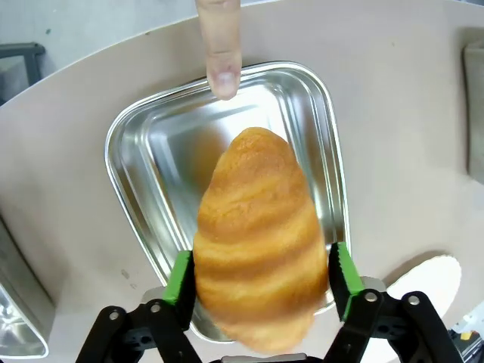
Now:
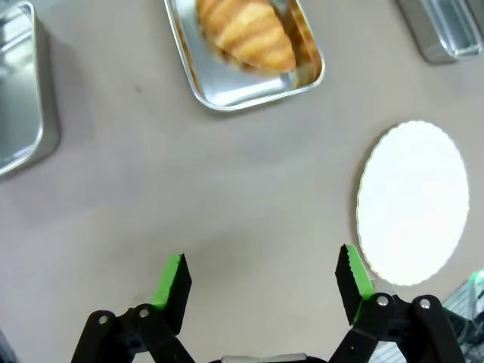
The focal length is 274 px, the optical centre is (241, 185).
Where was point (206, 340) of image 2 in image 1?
out of view
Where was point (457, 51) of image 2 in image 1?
out of view
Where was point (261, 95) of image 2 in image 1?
hidden
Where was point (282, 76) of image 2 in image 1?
hidden
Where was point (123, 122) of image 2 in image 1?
[117, 300]
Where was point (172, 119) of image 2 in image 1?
hidden
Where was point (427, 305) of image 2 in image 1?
on the gripper
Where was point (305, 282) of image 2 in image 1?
out of view
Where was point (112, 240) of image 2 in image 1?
out of view
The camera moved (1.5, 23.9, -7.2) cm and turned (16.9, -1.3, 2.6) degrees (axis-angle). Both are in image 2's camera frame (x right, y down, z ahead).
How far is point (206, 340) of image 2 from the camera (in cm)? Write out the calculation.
In image 1: out of view, so can't triangulate
Depth ≈ 28.3 cm
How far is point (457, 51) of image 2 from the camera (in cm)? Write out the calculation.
In image 1: out of view, so can't triangulate
Depth ≈ 31.8 cm
